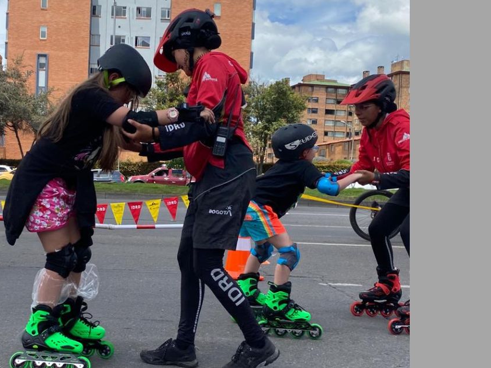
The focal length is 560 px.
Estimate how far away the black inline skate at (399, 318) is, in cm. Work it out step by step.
Edges: (407, 299), (407, 334)
True size ≈ 25.4 cm
Size in pixels = 334 - 299 = 35 px
Depth = focal length * true size / size in pixels = 560 * 25.4 / 35 = 406.4 cm
